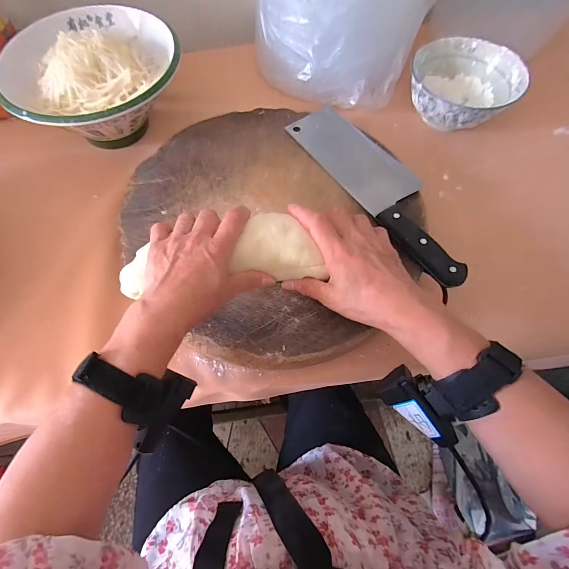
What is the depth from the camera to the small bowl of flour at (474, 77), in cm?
44.9
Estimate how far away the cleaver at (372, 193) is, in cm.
37.5
